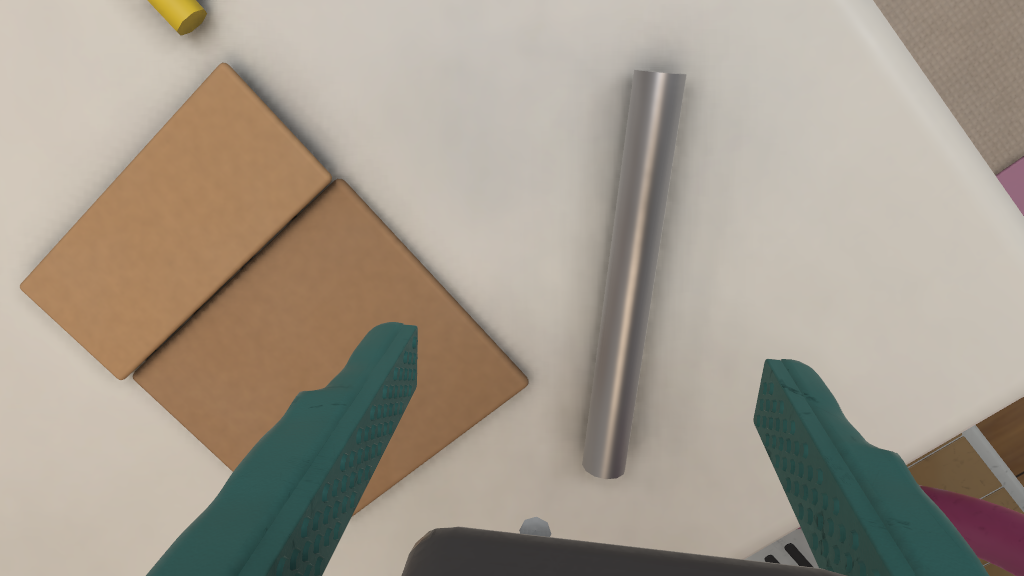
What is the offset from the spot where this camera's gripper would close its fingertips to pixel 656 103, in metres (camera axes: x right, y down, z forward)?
(0.025, -0.075, 0.040)

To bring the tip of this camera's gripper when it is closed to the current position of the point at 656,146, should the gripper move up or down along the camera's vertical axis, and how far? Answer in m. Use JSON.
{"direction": "up", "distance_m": 0.063}

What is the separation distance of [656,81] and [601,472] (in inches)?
5.32

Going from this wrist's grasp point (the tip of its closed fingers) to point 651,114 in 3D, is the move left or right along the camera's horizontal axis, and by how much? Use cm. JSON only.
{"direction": "right", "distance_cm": 2.4}

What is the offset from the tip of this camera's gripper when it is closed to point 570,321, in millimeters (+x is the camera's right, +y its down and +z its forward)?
(3, -8, 82)

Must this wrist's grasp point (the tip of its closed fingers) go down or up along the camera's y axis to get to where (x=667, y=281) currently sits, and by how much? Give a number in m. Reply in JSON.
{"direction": "up", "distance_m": 0.023}

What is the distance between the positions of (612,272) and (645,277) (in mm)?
11

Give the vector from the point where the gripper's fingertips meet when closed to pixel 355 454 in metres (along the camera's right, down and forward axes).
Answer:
(-0.045, 0.008, -0.046)

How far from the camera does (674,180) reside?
229mm

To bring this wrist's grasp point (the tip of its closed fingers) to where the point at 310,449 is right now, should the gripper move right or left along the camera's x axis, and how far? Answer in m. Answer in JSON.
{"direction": "left", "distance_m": 0.050}

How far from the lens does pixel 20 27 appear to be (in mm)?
233

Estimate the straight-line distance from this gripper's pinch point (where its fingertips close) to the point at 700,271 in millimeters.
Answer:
90

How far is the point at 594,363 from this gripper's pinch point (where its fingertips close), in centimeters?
8.8

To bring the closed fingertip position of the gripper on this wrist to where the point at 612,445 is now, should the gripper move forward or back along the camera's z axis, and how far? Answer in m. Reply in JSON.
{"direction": "forward", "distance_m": 0.079}

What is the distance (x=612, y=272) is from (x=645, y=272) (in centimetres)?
1.1

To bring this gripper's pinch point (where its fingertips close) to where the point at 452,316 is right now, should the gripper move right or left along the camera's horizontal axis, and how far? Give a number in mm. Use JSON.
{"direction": "left", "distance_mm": 39}

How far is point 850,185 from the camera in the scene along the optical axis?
0.224m

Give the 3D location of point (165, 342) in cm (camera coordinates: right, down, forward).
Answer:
(-13.2, 2.1, 26.4)

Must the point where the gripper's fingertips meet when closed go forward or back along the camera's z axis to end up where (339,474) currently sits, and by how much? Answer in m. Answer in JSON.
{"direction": "back", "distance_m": 0.052}

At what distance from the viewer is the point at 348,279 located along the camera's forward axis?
0.808ft
